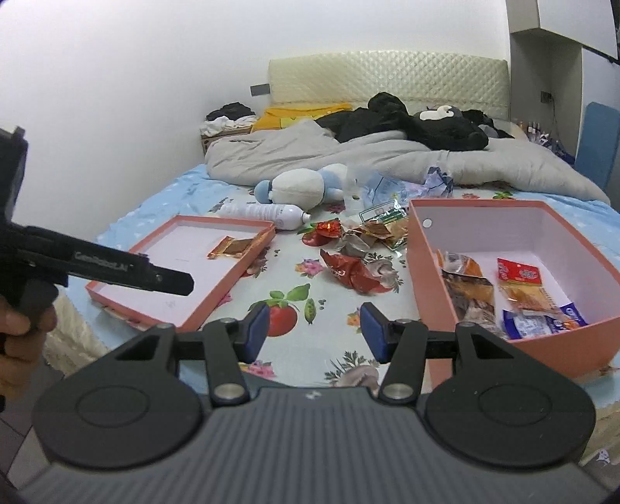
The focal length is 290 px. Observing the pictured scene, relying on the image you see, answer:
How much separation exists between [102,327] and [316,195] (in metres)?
0.57

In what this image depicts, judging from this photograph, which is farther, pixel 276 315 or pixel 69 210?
pixel 69 210

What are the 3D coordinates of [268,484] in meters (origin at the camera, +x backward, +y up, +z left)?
(-0.032, -0.038, 0.007)

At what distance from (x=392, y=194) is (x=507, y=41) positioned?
6.384 feet

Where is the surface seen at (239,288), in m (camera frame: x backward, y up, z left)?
(-0.507, -0.090, 0.140)

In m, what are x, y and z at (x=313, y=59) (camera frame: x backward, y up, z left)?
(-1.840, 1.344, 0.015)

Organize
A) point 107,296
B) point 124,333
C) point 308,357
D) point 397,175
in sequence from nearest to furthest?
point 308,357 < point 124,333 < point 107,296 < point 397,175

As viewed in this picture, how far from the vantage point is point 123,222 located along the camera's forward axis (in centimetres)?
81.3

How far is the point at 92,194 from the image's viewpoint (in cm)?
112.1

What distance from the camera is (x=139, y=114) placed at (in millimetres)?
1346

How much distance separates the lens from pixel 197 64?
1.77 meters

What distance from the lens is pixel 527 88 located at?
4.956 feet

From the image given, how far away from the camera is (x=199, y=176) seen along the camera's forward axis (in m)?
1.15

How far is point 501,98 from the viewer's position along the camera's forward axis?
5.267 feet

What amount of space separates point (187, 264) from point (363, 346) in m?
0.42

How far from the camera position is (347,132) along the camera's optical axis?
112.5 centimetres

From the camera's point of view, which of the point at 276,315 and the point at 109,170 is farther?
the point at 109,170

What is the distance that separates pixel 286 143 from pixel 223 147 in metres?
0.32

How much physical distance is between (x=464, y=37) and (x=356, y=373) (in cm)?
230.1

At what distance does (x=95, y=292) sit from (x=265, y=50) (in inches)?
86.84

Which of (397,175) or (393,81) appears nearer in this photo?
(397,175)

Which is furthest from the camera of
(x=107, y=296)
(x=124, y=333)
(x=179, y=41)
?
(x=179, y=41)

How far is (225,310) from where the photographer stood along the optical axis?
456 mm
